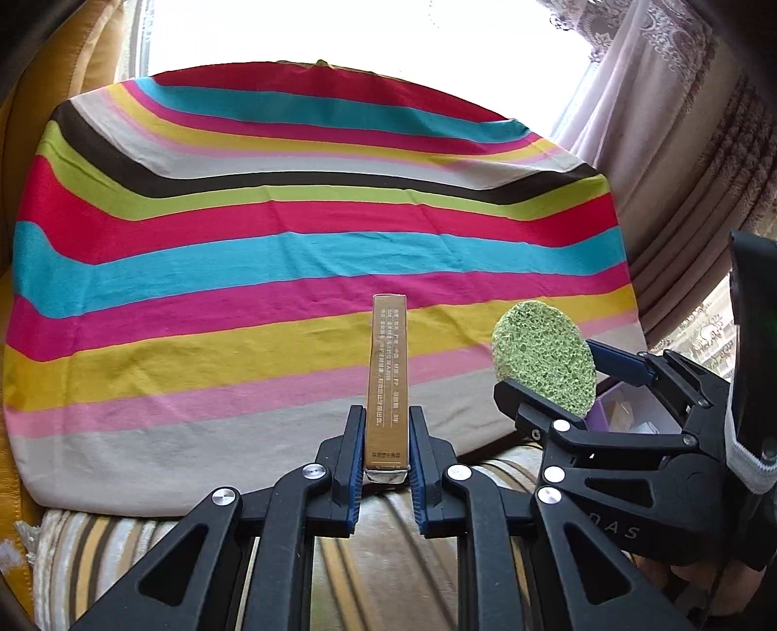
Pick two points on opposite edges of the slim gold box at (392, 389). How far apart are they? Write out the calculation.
Real size ≈ 1.4 cm
Edges: (368, 389), (408, 389)
Size in pixels = 408 − 368 = 40 px
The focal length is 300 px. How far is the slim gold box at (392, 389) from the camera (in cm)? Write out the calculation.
Distance from the camera = focal length × real size / size in pixels = 300 × 1.4 / 40 = 10.5 cm
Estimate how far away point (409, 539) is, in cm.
13.2
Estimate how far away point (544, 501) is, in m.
0.06
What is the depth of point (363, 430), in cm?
10.2
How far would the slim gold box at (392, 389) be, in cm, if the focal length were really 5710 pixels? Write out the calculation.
Distance from the camera = focal length × real size / size in pixels = 5710 × 1.4 / 40 = 199.8 cm
